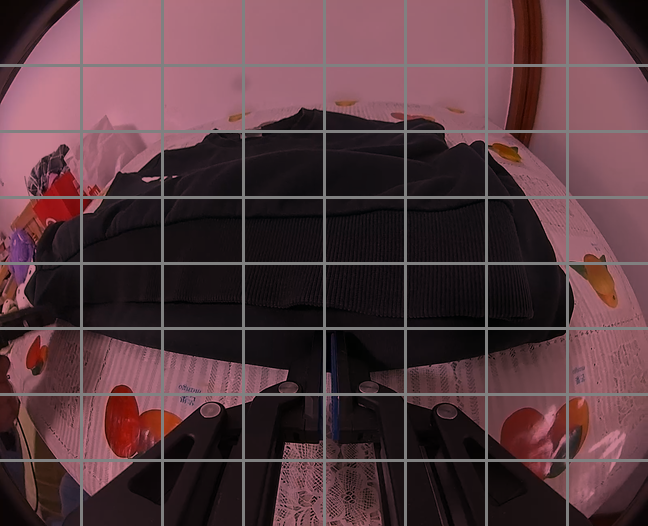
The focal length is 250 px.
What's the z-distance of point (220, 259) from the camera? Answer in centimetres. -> From where the picture was taken, point (220, 259) is about 12.0 cm away.
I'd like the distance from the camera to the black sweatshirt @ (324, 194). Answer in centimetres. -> Seen from the camera, the black sweatshirt @ (324, 194) lies at a depth of 12.6 cm.
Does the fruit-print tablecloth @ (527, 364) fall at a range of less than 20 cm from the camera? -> yes
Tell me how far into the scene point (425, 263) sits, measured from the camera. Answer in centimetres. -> Along the camera's viewing axis, point (425, 263) is 10.6 cm out.
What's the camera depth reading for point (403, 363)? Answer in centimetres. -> Point (403, 363) is at a depth of 10.9 cm.
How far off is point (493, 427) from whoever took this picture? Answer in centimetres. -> Point (493, 427) has a depth from the camera of 9.1 cm.
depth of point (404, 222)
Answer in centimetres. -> The z-distance from the camera to point (404, 222) is 11.1 cm.
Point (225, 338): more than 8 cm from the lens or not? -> yes
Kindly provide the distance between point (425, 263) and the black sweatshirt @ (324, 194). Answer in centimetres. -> The segment joining point (425, 263) and the black sweatshirt @ (324, 194) has a length of 6.2 cm.
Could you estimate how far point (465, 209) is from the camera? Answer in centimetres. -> From the lens, point (465, 209) is about 10.5 cm away.
